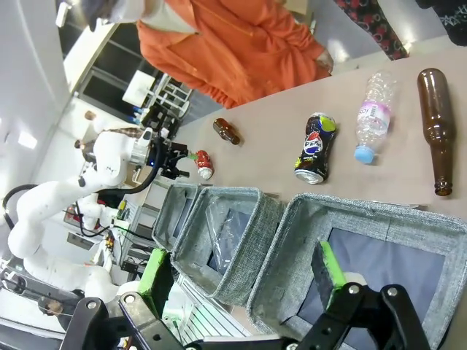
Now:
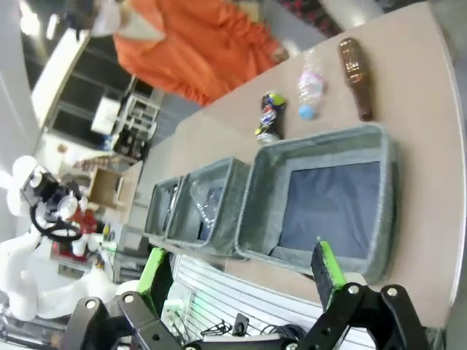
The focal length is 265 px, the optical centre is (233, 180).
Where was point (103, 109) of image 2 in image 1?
[136, 80]
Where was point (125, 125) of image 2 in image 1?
[157, 100]
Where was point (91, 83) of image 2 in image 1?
[128, 53]
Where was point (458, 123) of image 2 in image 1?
out of view
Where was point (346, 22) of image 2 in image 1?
[402, 30]
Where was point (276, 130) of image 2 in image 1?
[320, 163]
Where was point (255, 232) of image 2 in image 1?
[273, 293]
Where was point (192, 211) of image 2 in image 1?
[205, 231]
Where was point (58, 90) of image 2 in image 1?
[93, 57]
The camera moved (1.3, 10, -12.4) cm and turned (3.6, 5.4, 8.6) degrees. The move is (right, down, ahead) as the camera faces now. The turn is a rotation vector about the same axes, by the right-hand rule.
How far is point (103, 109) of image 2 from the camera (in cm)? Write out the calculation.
Same point in image 1: (136, 80)
Lens distortion: too large to triangulate
Depth ≈ 494.2 cm
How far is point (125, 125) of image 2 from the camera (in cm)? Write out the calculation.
Same point in image 1: (157, 100)
Lens distortion: too large to triangulate
Depth ≈ 517.5 cm
